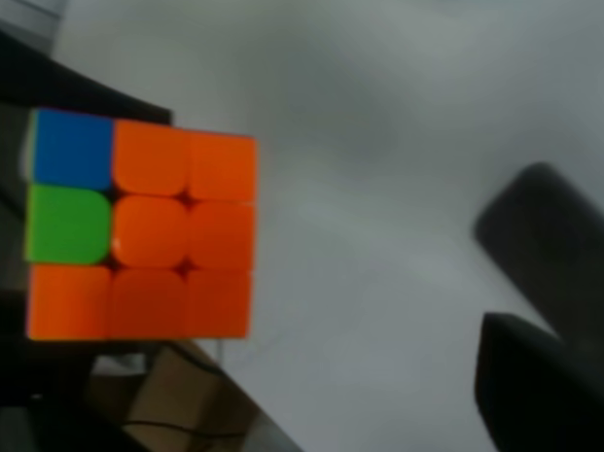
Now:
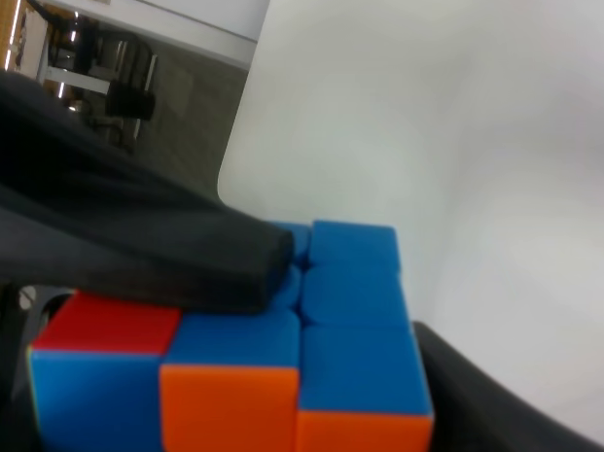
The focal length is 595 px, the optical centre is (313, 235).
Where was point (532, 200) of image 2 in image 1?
[348, 153]
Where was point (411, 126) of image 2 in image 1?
[243, 91]
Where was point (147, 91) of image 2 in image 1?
out of view
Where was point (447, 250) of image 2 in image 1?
[277, 199]
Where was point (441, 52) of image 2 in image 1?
[270, 26]
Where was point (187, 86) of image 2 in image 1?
out of view
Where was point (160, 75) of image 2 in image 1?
out of view
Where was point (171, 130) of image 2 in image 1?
out of view
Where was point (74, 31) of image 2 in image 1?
out of view
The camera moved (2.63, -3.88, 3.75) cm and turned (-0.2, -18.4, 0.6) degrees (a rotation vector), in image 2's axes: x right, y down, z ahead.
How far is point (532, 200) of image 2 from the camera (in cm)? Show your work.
In image 1: (348, 153)
Lens distortion: small
Corrected for the turn = (348, 153) rotated by (0.2, 18.4, -0.6) degrees = (550, 143)
Shift in y = 143 − 200 = -57 px
Pixels from centre = 143 − 235 = -92 px
Depth = (focal length × move down − pixels from centre × move ahead) ÷ shift = (595 × (-3.88) − (-92) × 3.75) ÷ (-57) = (-2308.6 − (-345)) ÷ (-57) = -1963.6 ÷ (-57) = 34.4 cm
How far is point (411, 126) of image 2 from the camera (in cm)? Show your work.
In image 1: (243, 91)
Lens distortion: small
Corrected for the turn = (243, 91) rotated by (0.2, 18.4, -0.6) degrees = (435, 87)
Shift in y = 87 − 126 = -39 px
Pixels from centre = 87 − 235 = -148 px
Depth = (focal length × move down − pixels from centre × move ahead) ÷ shift = (595 × (-3.88) − (-148) × 3.75) ÷ (-39) = (-2308.6 − (-555)) ÷ (-39) = -1753.6 ÷ (-39) = 45.0 cm
